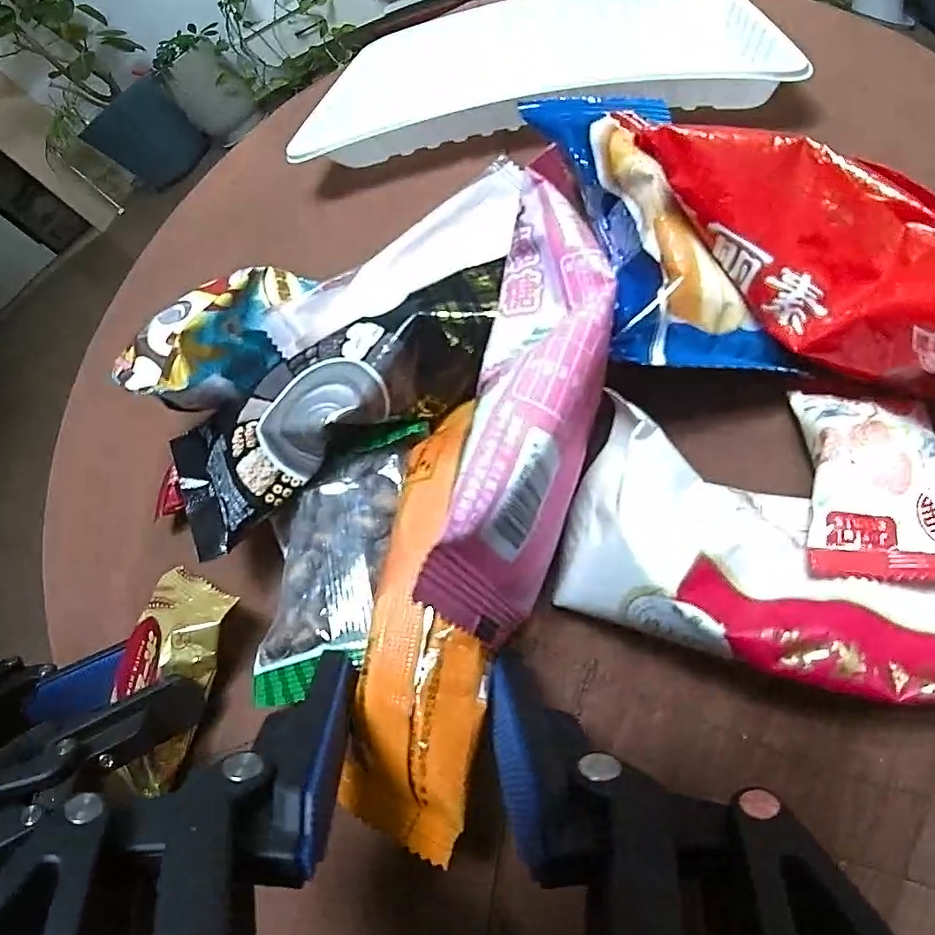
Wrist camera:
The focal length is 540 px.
- the red bag located at column 795, row 220 → the pink cartoon snack packet located at column 545, row 355 length: 7 centimeters
- the pink cartoon snack packet located at column 545, row 355 width, estimated: 2 centimeters
- distance from camera to the red bag located at column 795, row 220: 9 centimeters
